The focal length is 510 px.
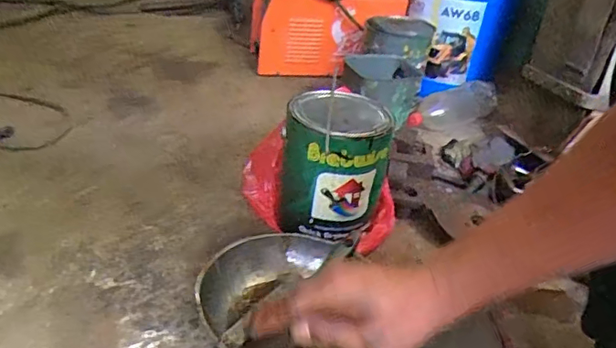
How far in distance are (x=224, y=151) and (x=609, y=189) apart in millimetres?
848

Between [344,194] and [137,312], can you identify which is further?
[344,194]

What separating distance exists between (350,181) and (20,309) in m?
0.481

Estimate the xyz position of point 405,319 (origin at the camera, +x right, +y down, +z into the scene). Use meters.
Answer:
(0.071, 0.105, 0.374)

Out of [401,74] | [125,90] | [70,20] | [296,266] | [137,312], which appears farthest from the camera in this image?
[70,20]

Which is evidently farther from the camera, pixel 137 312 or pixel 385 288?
pixel 137 312

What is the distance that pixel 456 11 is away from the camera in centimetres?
128.5

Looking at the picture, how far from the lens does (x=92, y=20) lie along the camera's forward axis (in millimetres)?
2073

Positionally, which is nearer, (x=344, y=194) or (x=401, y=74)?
(x=344, y=194)

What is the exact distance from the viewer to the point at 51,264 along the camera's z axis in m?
0.764

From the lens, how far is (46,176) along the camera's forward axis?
953 millimetres

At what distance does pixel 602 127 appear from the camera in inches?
13.78

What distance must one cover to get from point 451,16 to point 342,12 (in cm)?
29.4

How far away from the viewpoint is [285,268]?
2.522 ft

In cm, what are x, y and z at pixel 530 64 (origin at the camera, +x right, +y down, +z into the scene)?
(45.0, -22.1, 103.9)

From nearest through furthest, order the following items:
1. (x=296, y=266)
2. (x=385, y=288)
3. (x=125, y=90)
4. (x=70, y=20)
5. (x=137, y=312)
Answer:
(x=385, y=288) < (x=137, y=312) < (x=296, y=266) < (x=125, y=90) < (x=70, y=20)

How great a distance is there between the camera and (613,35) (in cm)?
89.4

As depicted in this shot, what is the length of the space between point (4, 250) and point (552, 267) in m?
0.772

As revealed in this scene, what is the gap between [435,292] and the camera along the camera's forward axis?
14.98 inches

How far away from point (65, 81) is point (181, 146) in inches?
18.88

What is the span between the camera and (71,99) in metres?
1.351

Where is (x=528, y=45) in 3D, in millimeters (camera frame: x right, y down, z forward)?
(583, -339, 1357)

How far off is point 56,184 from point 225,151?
1.103 ft
